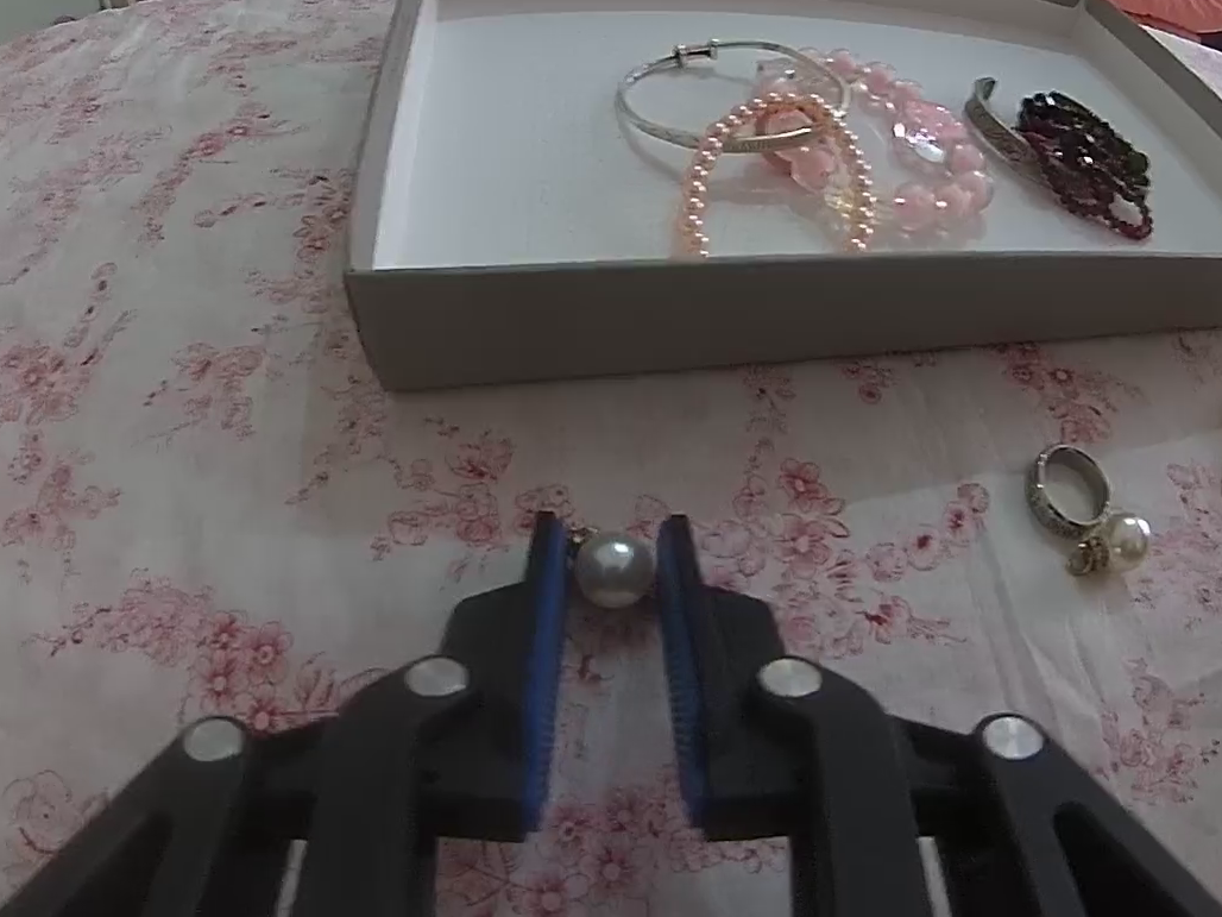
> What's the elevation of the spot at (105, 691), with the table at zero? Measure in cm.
Its height is 0.0 cm.
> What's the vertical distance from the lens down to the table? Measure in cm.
The camera is at 12.3 cm.
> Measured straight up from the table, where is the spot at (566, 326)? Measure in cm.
It's 1.9 cm up.
